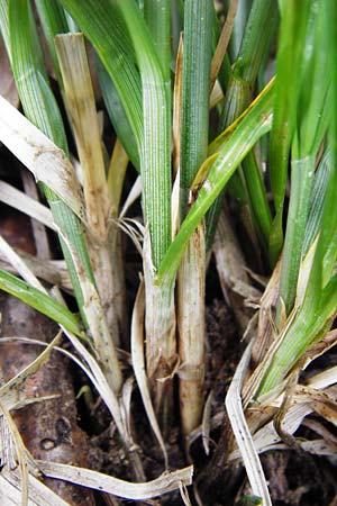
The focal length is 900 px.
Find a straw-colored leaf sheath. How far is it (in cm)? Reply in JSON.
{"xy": [92, 178], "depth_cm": 14.5}
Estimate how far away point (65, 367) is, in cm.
15.7
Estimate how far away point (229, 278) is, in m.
0.161
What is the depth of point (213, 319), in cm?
16.6
